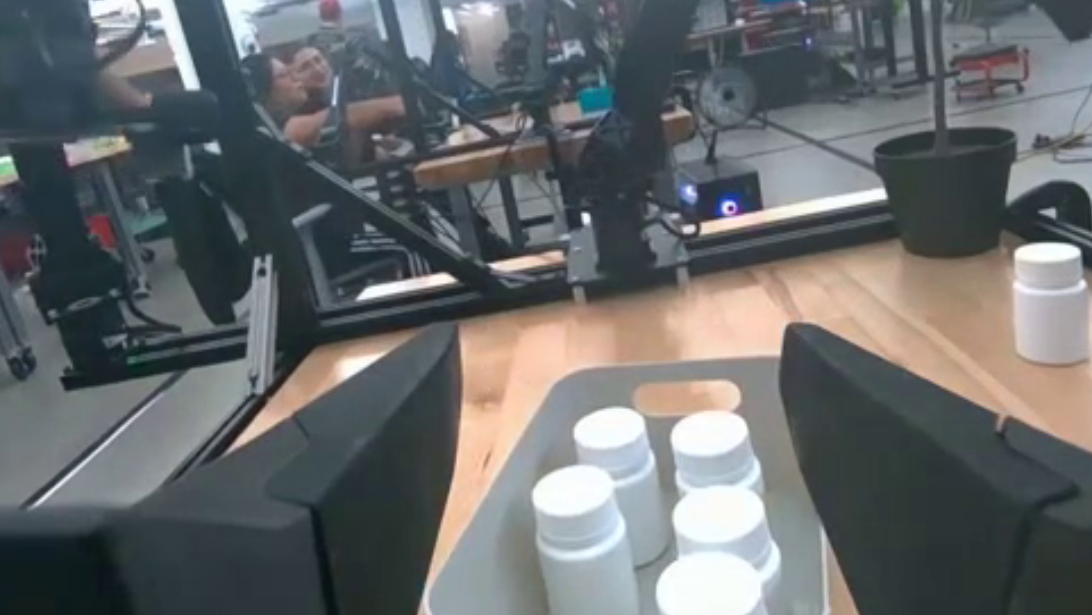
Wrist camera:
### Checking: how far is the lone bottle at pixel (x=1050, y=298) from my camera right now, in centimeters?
Relative to the camera, the lone bottle at pixel (x=1050, y=298) sits at a depth of 45.6 cm.

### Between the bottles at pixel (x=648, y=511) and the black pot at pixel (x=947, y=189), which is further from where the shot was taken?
Ranking the black pot at pixel (x=947, y=189) and the bottles at pixel (x=648, y=511) by depth, the farther comes out as the black pot.

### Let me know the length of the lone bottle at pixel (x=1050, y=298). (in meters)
The estimated length of the lone bottle at pixel (x=1050, y=298) is 0.077 m.

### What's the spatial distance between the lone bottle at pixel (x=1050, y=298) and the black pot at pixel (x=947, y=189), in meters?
The 3D distance between the lone bottle at pixel (x=1050, y=298) and the black pot at pixel (x=947, y=189) comes to 0.212 m.

